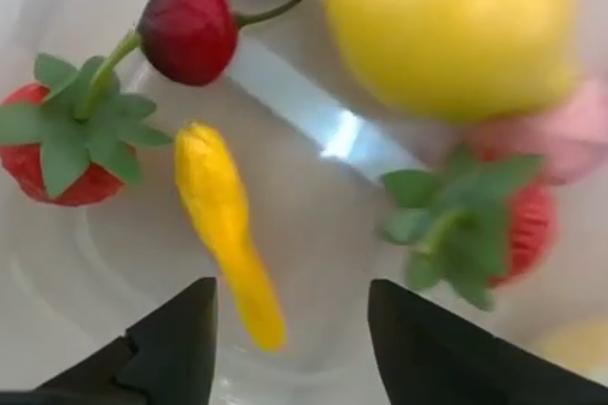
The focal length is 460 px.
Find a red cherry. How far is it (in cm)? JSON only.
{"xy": [188, 29], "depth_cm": 10.1}
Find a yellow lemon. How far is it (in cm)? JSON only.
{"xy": [448, 29], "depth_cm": 8.5}
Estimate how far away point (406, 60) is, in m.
0.090
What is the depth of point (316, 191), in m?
0.133
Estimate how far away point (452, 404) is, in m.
0.069
